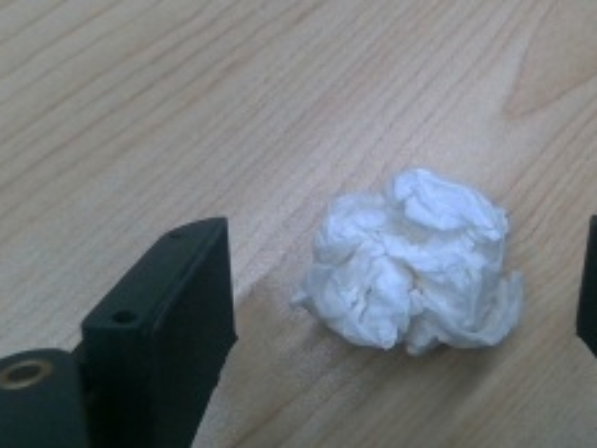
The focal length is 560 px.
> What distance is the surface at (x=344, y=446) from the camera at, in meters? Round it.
0.12
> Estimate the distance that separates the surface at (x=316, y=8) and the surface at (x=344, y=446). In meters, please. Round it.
0.11
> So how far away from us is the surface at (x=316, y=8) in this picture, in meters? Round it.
0.15
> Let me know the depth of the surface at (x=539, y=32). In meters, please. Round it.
0.14
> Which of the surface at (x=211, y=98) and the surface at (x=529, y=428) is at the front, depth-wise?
surface at (x=529, y=428)
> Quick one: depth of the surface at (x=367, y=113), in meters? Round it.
0.14
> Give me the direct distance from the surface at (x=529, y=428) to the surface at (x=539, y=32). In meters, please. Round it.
0.10
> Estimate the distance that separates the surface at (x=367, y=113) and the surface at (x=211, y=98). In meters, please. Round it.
0.04
